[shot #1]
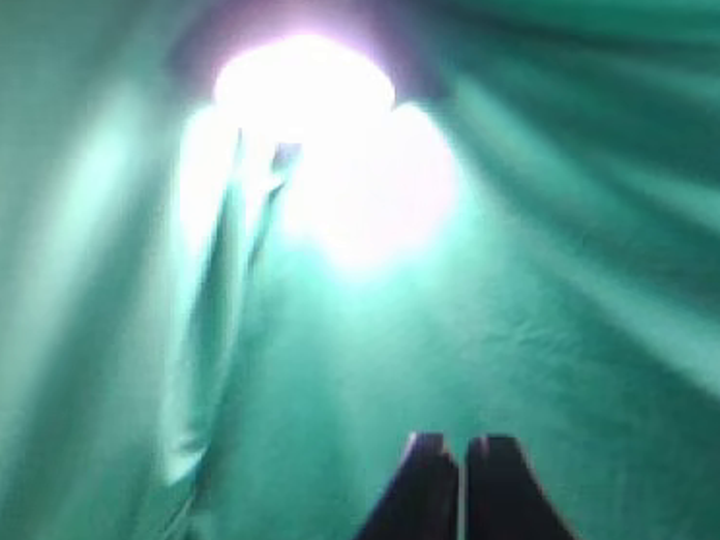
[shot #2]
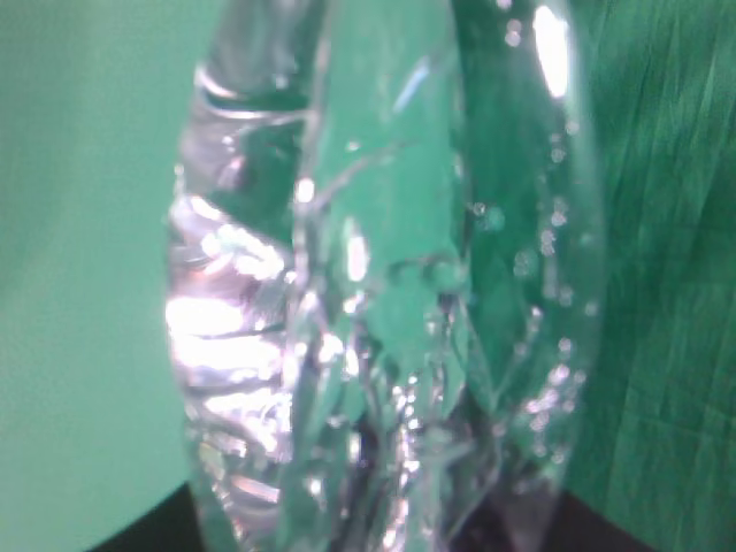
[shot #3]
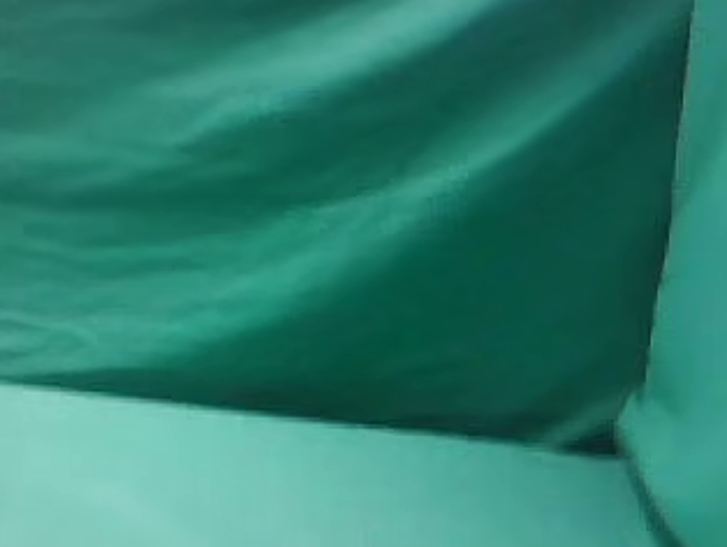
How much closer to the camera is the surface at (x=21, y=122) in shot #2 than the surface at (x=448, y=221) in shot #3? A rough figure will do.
420 mm

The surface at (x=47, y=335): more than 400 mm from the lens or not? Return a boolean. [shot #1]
true

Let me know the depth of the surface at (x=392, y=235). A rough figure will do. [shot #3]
639 mm

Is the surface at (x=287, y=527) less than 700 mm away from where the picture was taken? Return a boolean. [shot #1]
false

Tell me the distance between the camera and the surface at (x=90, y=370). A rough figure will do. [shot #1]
941 mm

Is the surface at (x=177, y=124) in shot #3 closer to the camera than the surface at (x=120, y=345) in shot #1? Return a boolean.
true

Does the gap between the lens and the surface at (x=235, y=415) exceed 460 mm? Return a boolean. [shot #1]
true

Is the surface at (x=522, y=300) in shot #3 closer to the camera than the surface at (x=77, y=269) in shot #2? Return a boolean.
false

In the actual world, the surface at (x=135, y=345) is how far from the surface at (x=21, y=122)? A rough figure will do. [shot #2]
116 mm

